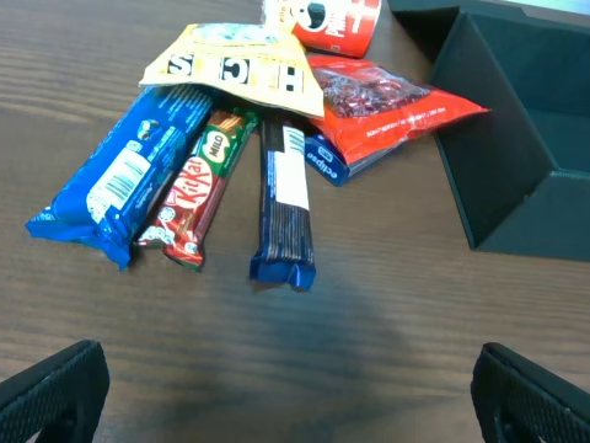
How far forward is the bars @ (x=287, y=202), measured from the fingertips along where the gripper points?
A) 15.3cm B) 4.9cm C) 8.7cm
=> A
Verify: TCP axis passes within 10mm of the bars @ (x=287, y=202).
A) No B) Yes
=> A
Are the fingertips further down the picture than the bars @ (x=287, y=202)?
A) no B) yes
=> B
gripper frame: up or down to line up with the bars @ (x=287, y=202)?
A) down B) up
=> A
